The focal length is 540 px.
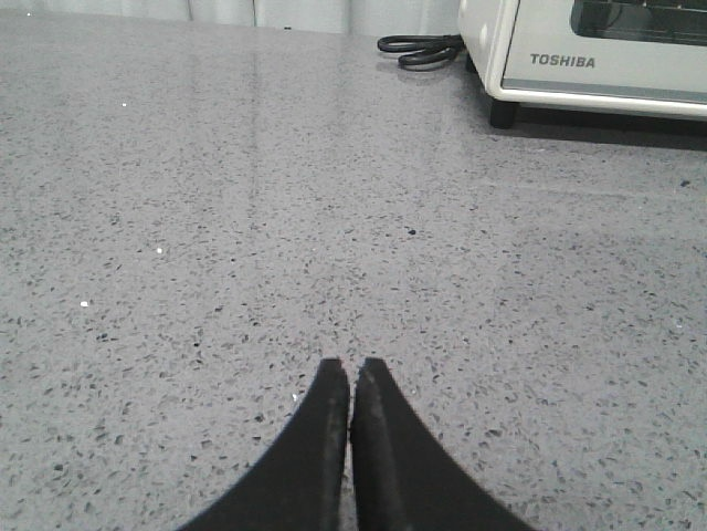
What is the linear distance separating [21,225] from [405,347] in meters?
0.188

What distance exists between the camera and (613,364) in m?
0.200

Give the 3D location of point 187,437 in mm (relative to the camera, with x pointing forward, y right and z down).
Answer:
(165, -50, 58)

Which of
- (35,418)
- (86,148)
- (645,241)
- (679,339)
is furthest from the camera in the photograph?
(86,148)

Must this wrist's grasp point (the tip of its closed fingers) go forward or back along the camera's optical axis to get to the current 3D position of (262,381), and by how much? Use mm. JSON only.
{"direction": "forward", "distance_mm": 68}

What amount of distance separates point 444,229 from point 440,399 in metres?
0.110

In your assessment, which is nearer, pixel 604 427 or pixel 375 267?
pixel 604 427

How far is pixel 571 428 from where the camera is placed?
0.573 ft

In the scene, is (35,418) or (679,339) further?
(679,339)

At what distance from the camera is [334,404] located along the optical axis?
91 mm

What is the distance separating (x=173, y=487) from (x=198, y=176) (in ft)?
0.627

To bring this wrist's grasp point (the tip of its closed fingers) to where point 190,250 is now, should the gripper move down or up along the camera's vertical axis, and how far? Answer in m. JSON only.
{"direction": "up", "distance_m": 0.030}

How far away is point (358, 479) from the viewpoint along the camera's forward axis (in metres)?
0.098

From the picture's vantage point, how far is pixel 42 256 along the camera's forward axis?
0.237 metres

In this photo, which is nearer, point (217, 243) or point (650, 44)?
point (217, 243)

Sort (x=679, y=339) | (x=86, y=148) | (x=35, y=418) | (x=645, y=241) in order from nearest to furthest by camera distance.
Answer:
(x=35, y=418) → (x=679, y=339) → (x=645, y=241) → (x=86, y=148)

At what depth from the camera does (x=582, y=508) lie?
152 mm

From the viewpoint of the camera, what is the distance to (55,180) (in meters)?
0.293

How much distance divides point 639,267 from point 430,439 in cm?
21.1

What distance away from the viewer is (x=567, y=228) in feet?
0.915

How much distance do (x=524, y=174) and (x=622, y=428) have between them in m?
0.186

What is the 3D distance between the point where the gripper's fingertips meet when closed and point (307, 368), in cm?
7.6

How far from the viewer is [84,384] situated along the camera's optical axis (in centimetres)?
17.9

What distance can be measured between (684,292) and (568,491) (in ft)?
0.417

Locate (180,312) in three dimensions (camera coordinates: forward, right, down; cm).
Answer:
(21.1, -6.7, 2.7)

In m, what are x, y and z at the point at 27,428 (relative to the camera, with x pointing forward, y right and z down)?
(0.164, -0.098, 0.055)

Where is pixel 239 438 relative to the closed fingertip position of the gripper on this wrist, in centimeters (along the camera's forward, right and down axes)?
(4.9, -3.4, 2.6)
